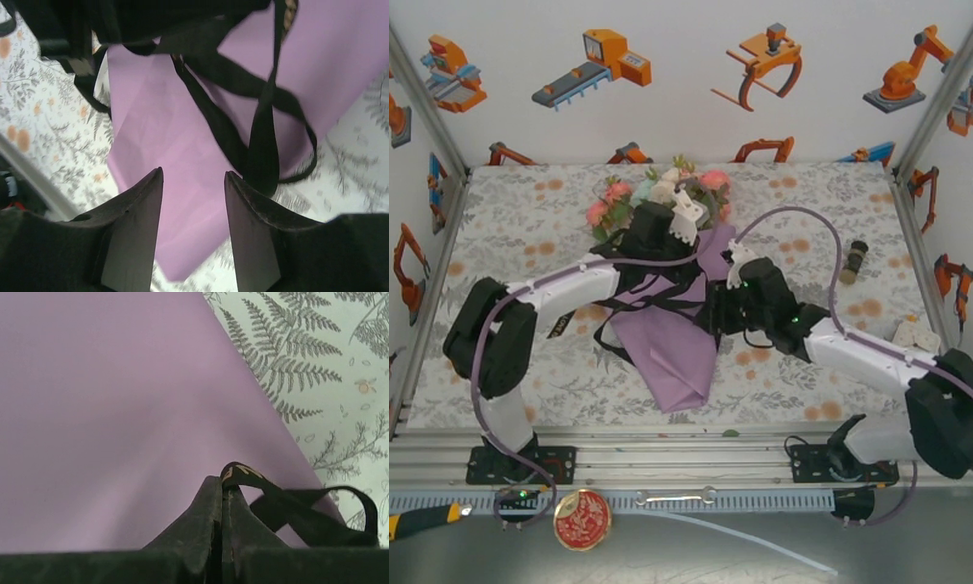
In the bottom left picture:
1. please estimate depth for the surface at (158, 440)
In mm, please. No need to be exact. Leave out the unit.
206
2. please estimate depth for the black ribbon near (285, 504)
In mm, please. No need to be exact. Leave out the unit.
216
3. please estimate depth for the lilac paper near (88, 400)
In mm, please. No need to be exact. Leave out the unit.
199
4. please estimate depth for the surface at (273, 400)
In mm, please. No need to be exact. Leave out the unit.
261
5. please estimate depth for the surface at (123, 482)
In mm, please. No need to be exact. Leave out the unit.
202
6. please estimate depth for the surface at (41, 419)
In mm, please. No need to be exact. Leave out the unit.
196
